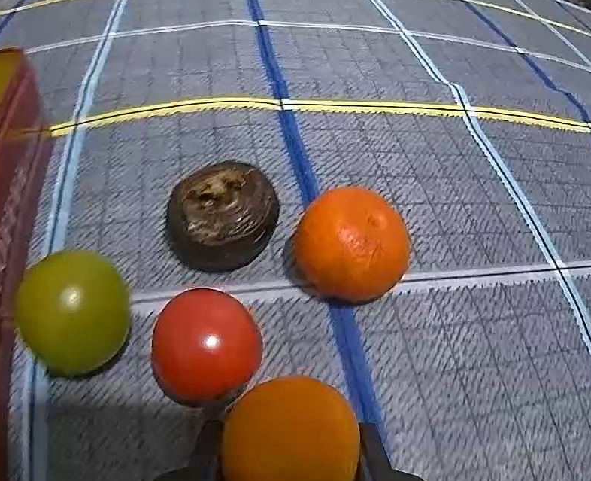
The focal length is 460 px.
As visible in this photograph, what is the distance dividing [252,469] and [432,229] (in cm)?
12.7

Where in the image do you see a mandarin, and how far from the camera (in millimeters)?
[351,243], 138 millimeters

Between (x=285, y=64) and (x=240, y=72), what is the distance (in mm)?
27

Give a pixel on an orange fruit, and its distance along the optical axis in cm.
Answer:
(289, 456), 8.8 cm

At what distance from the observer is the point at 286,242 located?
0.170m

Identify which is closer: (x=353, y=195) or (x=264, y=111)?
(x=353, y=195)

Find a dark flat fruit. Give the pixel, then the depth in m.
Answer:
[223, 215], 0.149 m

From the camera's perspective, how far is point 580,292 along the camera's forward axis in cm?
17.1

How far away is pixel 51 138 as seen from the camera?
0.640 ft

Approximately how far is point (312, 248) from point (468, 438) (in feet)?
0.255

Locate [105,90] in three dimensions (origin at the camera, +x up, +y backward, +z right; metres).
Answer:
(0.085, -0.229, -0.102)

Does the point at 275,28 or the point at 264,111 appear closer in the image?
the point at 264,111

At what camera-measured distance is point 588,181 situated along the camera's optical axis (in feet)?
0.736

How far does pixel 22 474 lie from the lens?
0.106 metres

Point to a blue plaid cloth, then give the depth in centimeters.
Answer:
(474, 332), 15.3 centimeters

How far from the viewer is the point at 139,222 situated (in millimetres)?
171

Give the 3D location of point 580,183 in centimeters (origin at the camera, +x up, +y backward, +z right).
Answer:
(3.8, -22.2, 15.8)

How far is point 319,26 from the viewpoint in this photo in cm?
29.8

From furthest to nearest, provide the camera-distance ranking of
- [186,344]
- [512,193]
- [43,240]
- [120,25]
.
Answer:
[120,25] → [512,193] → [43,240] → [186,344]

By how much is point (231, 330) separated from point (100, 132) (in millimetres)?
139

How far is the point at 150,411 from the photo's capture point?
0.125 metres
